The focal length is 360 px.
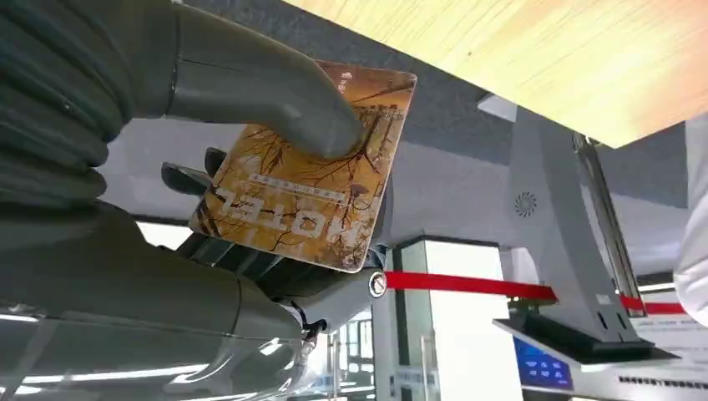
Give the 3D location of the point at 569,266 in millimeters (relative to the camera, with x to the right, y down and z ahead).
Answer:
(704, 209, 1172)

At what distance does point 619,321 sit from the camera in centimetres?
112.7

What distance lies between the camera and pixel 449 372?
3.136 m

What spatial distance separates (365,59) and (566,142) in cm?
86.1

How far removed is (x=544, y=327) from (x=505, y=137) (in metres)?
1.029

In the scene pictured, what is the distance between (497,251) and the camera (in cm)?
441.1

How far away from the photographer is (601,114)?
14.76 inches

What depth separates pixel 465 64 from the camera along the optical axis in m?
0.311

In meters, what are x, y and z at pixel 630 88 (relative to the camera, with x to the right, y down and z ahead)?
(0.258, -0.107, 0.334)

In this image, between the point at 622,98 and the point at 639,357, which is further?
the point at 639,357

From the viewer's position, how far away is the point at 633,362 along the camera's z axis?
1017 mm

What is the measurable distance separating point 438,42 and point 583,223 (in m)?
1.271

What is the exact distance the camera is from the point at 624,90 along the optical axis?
336 mm

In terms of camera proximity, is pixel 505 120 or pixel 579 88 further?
pixel 505 120

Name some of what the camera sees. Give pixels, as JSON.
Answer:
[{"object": "card", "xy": [313, 171]}]

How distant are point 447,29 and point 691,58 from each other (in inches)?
8.21

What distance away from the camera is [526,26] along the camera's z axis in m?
0.272
